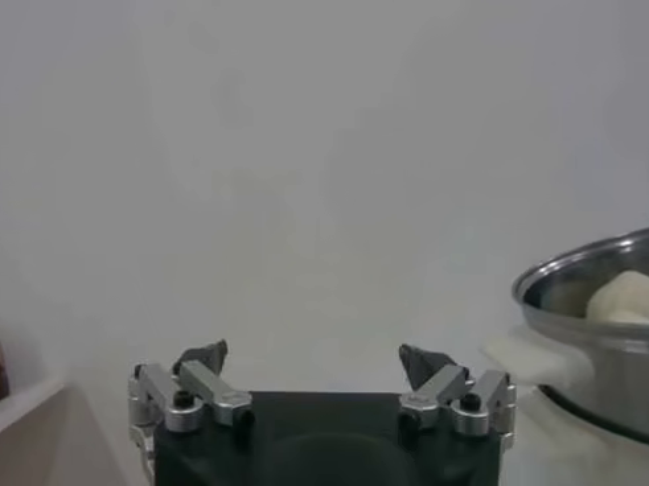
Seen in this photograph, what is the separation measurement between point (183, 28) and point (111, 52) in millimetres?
111

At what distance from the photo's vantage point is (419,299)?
2.151 feet

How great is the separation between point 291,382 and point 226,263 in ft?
0.68

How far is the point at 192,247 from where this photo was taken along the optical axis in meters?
0.64

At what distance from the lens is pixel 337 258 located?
64.8 centimetres

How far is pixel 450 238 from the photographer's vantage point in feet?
2.13

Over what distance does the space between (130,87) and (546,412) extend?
0.65 meters

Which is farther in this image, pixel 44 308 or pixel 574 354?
pixel 44 308

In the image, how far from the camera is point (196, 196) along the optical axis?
2.083ft

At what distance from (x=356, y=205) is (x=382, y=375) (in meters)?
0.26

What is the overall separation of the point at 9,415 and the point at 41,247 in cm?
23.9

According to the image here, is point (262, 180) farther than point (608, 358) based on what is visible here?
Yes

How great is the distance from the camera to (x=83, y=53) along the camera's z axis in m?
0.62

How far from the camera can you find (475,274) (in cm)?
65.5

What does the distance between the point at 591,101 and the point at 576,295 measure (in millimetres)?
356

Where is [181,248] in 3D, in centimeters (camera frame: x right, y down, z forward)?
(-21.5, 0.9, 64.0)

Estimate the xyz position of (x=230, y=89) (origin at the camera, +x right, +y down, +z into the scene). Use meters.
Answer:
(-0.137, -0.224, 0.626)

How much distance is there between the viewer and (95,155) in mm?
626

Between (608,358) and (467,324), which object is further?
(467,324)

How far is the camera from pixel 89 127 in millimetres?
623

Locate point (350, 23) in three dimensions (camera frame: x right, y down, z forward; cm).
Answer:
(3.7, -31.5, 62.5)
